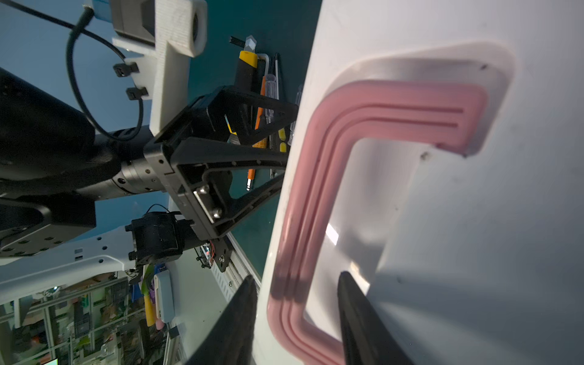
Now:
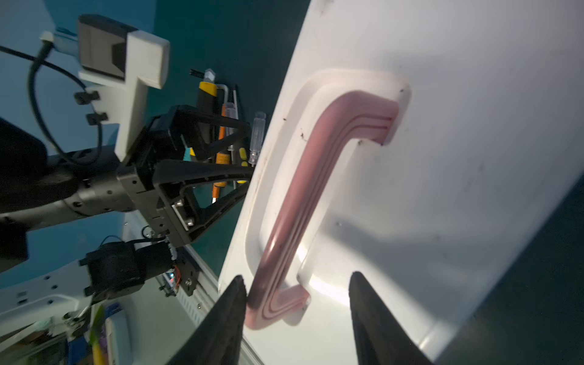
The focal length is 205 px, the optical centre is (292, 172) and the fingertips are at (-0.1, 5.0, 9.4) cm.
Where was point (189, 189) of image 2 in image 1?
[215, 175]
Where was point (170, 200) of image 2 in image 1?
[192, 186]
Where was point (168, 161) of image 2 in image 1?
[192, 140]
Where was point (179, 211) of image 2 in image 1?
[202, 199]
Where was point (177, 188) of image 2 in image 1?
[201, 171]
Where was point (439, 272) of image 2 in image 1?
out of view
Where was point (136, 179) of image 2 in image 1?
[162, 159]
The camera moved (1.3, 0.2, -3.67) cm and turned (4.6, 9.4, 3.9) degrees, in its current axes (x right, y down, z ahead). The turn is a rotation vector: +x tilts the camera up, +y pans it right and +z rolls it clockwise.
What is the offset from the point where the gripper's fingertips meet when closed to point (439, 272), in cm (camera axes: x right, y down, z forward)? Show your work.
Same point in image 1: out of view, so can't triangulate
Depth by eye ≈ 9.3 cm
Right of the camera ≈ 6.7 cm
Down from the camera ≈ 4.3 cm
From the fingertips = (right, down, depth) - fingertips = (6.7, 4.3, 9.3) - (-0.1, 5.0, 9.4) = (6.8, -0.7, -0.1) cm
Would closing now pinch that exact spot? no
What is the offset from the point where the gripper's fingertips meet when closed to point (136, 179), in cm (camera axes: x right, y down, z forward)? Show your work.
Same point in image 1: (162, 159)
Lens distortion: small
With the camera's turn undone = (162, 159) rotated by (-4.6, -9.4, -3.9) degrees = (109, 186)
Parallax in x = 109 - 136 = -27 px
Pixels from centre = 109 - 292 = -183 px
Depth = (focal length × move right - pixels from centre × move ahead) / parallax = (205 × 1.3 - (-183) × (-3.67)) / (-27) = (266.5 - 671.61) / (-27) = -405.11 / (-27) = 15.0 cm
Right of the camera = (x - centre x) × depth / focal length = (136 - 292) × 15.0 / 205 = -11.4 cm
Down from the camera = (y - centre y) × depth / focal length = (179 - 172) × 15.0 / 205 = 0.5 cm
From the fingertips = (right, down, depth) - fingertips = (-11.4, 0.5, 15.0) - (-0.1, 5.0, 9.4) = (-11.3, -4.5, 5.6) cm
Would closing now pinch that exact spot? no
